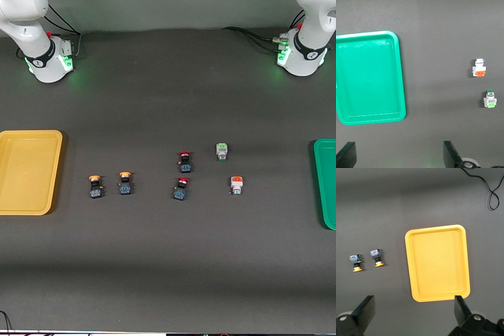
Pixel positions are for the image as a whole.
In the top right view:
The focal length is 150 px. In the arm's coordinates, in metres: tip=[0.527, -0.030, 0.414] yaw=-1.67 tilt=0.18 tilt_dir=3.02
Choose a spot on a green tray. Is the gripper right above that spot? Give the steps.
Green tray: pixel (363, 77)
Where the gripper would land: (407, 81)
Offset right in the picture ~ -0.161 m
Offset up in the picture ~ 0.018 m
Picture right, in the arm's axes = (cos(yaw), sin(yaw)) = (cos(-1.67), sin(-1.67)) = (-0.099, -0.995)
Picture up, in the arm's axes = (-sin(yaw), cos(yaw)) = (0.995, -0.099)
Move = offset right * picture right + offset up * picture up = -0.161 * (-0.099, -0.995) + 0.018 * (0.995, -0.099) = (0.034, 0.158) m
Target = tip + move = (0.527, -0.030) + (0.034, 0.158) = (0.561, 0.128) m
Length of the move = sqrt(0.034**2 + 0.158**2) = 0.162 m
Lined up (within 0.02 m)? 0.162 >= 0.02, so no
